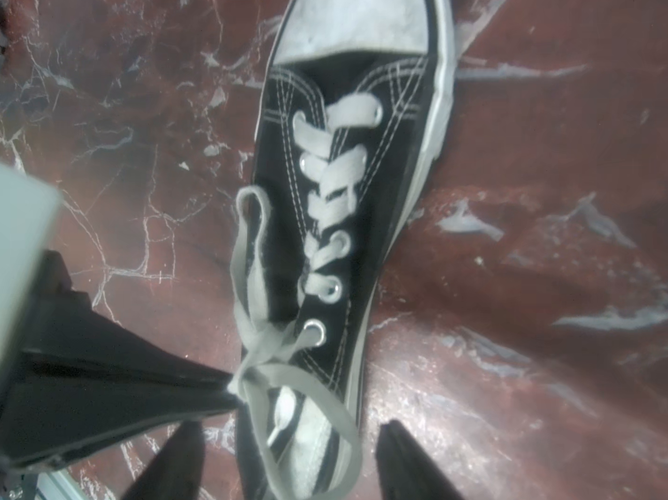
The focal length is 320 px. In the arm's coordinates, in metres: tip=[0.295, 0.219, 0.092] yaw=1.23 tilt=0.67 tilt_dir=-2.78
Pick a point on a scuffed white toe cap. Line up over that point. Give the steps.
Scuffed white toe cap: at (347, 14)
Going straight down, the gripper lands at: (326, 398)
Offset right in the picture ≈ 0.008 m
Offset up in the picture ≈ 0.140 m
Picture right, in the arm's axes = (cos(yaw), sin(yaw)) = (cos(1.23), sin(1.23)) = (0.334, 0.942)
Picture up, in the arm's axes = (-sin(yaw), cos(yaw)) = (-0.942, 0.334)
Move = offset right × picture right + offset up × picture up = 0.008 × (0.334, 0.942) + 0.140 × (-0.942, 0.334) = (-0.129, 0.054) m
Target = tip + move = (0.295, 0.219) + (-0.129, 0.054) = (0.166, 0.273) m
Distance to move = √((-0.129)² + 0.054²) = 0.140 m
Lined up to begin with (within 0.02 m)? 0.140 ≥ 0.02, so no
